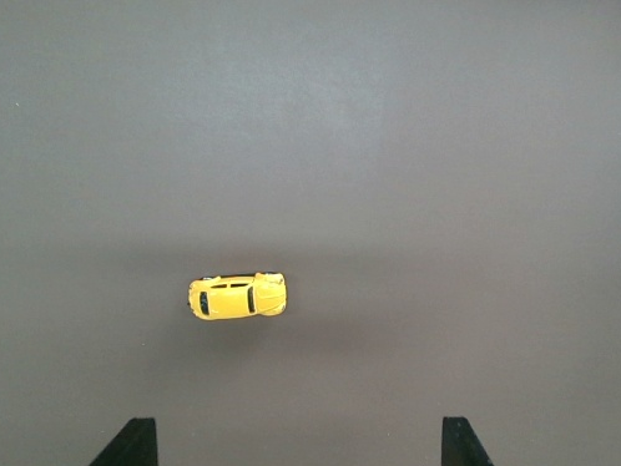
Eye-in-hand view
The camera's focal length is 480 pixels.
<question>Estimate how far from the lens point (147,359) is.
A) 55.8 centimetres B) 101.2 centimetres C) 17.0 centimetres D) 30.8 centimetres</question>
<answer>A</answer>
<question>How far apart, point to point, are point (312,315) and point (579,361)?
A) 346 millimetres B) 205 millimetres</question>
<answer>A</answer>
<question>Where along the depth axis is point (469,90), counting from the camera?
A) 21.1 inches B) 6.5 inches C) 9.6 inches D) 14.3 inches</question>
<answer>A</answer>
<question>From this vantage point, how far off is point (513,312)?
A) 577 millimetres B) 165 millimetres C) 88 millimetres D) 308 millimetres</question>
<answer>A</answer>
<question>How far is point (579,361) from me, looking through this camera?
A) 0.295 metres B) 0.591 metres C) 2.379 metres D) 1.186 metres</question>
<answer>B</answer>
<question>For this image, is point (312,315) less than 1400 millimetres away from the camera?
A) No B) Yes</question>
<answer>B</answer>
